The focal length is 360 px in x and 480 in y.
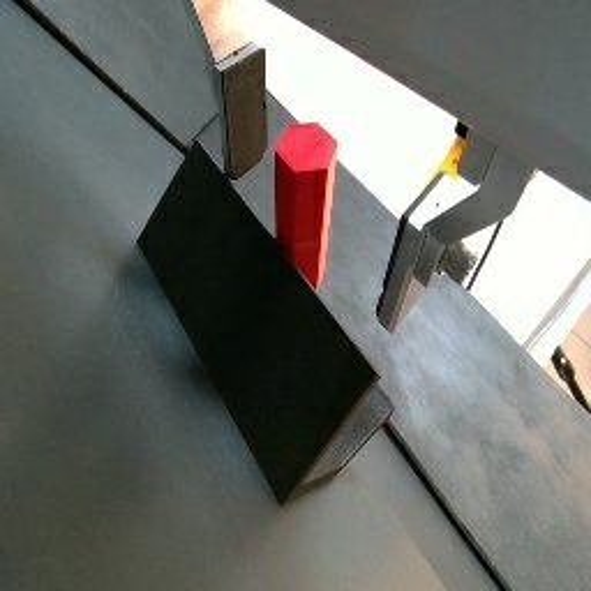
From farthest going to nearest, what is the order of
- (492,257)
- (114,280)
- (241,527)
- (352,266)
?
1. (492,257)
2. (352,266)
3. (114,280)
4. (241,527)

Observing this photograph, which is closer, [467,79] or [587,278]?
[467,79]

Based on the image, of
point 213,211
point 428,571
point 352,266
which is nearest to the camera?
point 213,211

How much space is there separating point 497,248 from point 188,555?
1.799 ft

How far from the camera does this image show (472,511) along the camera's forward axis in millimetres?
306

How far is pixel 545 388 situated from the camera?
0.384 m

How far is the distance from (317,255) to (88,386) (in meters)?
0.088

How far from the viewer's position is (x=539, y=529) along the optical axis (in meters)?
0.306

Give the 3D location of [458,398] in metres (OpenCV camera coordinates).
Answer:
(0.171, 0.076, 0.362)

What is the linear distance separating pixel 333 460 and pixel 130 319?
0.325ft

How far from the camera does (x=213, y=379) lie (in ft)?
0.479

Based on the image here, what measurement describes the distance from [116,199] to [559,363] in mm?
752

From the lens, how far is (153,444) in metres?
0.097

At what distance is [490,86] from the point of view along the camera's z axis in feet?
0.212

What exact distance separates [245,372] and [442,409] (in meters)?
0.276

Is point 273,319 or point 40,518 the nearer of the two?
point 40,518

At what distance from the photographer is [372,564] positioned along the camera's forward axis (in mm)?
147

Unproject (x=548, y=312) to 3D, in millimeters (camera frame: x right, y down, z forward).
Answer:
(332, 14, 457)

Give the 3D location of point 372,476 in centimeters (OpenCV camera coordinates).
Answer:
(5.2, 8.2, 22.1)

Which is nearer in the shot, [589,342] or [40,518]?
[40,518]

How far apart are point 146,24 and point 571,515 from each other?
589 mm

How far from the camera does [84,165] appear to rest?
0.191 m

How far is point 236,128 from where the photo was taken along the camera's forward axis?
0.468ft
